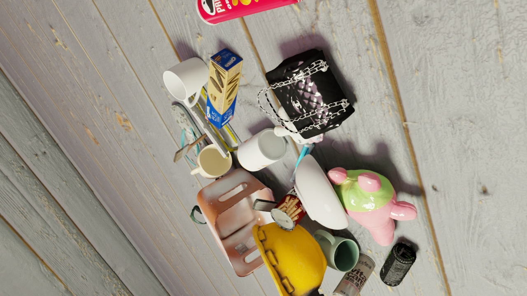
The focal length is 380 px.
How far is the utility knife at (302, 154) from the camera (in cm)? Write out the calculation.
Opposite edges: (312, 143), (290, 181)
Physical size across the line of sight ~ 10.6 cm
Apparent size = sqrt((312 - 290)**2 + (181 - 143)**2) = 44 px
Depth = focal length * physical size / apparent size = 380 * 10.6 / 44 = 91.5 cm
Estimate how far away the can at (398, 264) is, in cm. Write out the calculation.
Opposite edges: (409, 243), (386, 284)
Physical size across the line of sight ~ 10.7 cm
Apparent size = sqrt((409 - 386)**2 + (284 - 243)**2) = 47 px
Depth = focal length * physical size / apparent size = 380 * 10.7 / 47 = 86.5 cm
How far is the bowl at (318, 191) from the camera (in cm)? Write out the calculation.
Opposite edges: (302, 157), (341, 229)
Physical size across the line of sight ~ 17.7 cm
Apparent size = sqrt((341 - 302)**2 + (229 - 157)**2) = 82 px
Depth = focal length * physical size / apparent size = 380 * 17.7 / 82 = 82.0 cm
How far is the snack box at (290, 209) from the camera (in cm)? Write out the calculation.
Opposite edges: (276, 224), (300, 200)
Physical size across the line of sight ~ 8.2 cm
Apparent size = sqrt((300 - 276)**2 + (224 - 200)**2) = 34 px
Depth = focal length * physical size / apparent size = 380 * 8.2 / 34 = 91.6 cm
